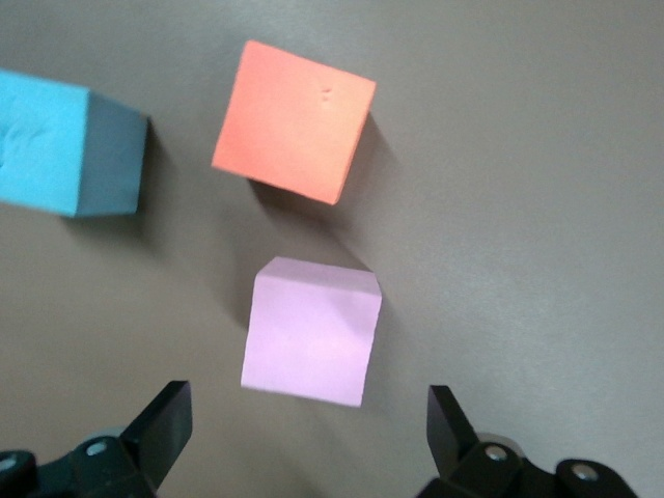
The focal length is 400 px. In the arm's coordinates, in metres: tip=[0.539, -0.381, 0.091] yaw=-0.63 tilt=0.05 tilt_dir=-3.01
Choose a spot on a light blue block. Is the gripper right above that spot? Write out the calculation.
Light blue block: at (63, 144)
Spot straight below the gripper: (317, 368)
Error right in the image ≈ -0.122 m
Error up in the image ≈ 0.113 m
Image right, in the arm's axes = (cos(yaw), sin(yaw)) = (cos(-0.63), sin(-0.63)) = (0.808, -0.589)
Image up, in the arm's axes = (-sin(yaw), cos(yaw)) = (0.589, 0.808)
Move = error right * image right + error up * image up = -0.122 * (0.808, -0.589) + 0.113 * (0.589, 0.808) = (-0.032, 0.163) m
Goal = tip + move = (0.539, -0.381) + (-0.032, 0.163) = (0.507, -0.218) m
Length of the move = sqrt((-0.032)^2 + 0.163^2) = 0.166 m
Lined up (within 0.02 m)? 0.166 >= 0.02, so no
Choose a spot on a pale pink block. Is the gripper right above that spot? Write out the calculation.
Pale pink block: at (312, 331)
Spot straight below the gripper: (317, 368)
Error right in the image ≈ -0.003 m
Error up in the image ≈ 0.019 m
Image right, in the arm's axes = (cos(yaw), sin(yaw)) = (cos(-0.63), sin(-0.63)) = (0.808, -0.589)
Image up, in the arm's axes = (-sin(yaw), cos(yaw)) = (0.589, 0.808)
Move = error right * image right + error up * image up = -0.003 * (0.808, -0.589) + 0.019 * (0.589, 0.808) = (0.009, 0.017) m
Goal = tip + move = (0.539, -0.381) + (0.009, 0.017) = (0.548, -0.364) m
Length of the move = sqrt(0.009^2 + 0.017^2) = 0.019 m
Lined up (within 0.02 m)? 0.019 < 0.02, so yes
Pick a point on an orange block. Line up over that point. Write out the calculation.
Orange block: at (293, 120)
Spot straight below the gripper: (317, 368)
Error right in the image ≈ -0.008 m
Error up in the image ≈ 0.120 m
Image right, in the arm's axes = (cos(yaw), sin(yaw)) = (cos(-0.63), sin(-0.63)) = (0.808, -0.589)
Image up, in the arm's axes = (-sin(yaw), cos(yaw)) = (0.589, 0.808)
Move = error right * image right + error up * image up = -0.008 * (0.808, -0.589) + 0.120 * (0.589, 0.808) = (0.064, 0.102) m
Goal = tip + move = (0.539, -0.381) + (0.064, 0.102) = (0.603, -0.279) m
Length of the move = sqrt(0.064^2 + 0.102^2) = 0.120 m
Already lined up (within 0.02 m)? 0.120 >= 0.02, so no
